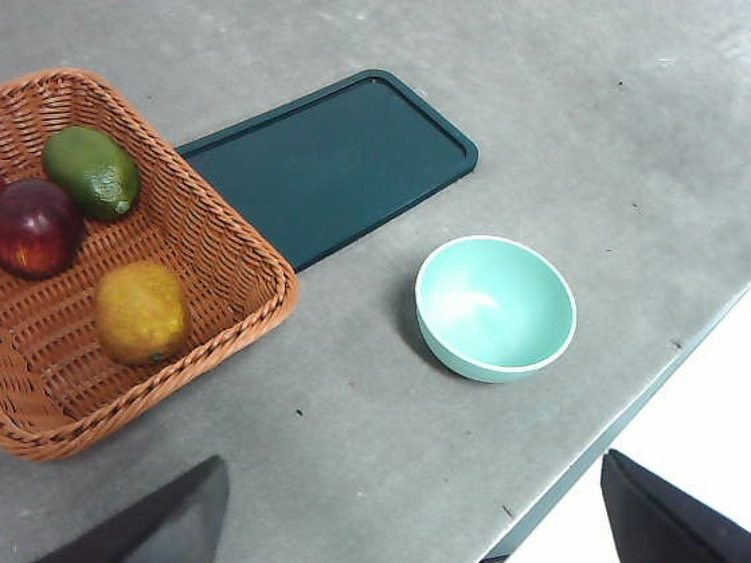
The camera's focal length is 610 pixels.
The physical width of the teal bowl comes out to 0.121 m.
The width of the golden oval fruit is 0.049 m.
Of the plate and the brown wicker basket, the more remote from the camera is the plate.
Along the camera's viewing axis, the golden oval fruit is 0.434 m out.
